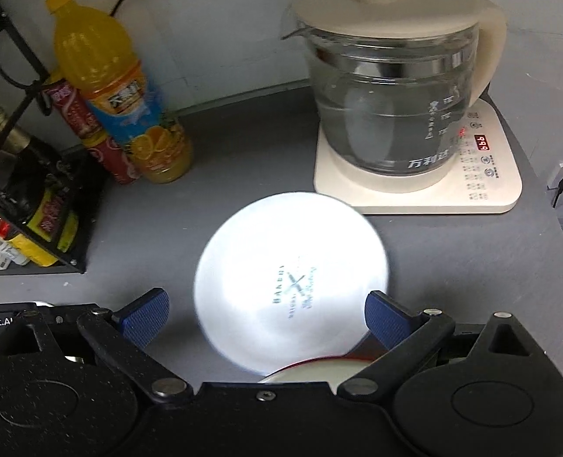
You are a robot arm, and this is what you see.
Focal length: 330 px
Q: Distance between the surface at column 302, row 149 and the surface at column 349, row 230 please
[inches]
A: 5.6 inches
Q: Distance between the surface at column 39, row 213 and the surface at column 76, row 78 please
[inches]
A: 7.0 inches
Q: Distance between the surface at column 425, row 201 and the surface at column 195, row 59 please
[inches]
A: 12.5 inches
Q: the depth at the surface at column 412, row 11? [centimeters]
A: 16.7 centimeters
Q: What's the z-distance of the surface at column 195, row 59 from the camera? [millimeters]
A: 361 millimeters
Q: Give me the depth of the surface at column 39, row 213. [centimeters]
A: 32.9 centimeters
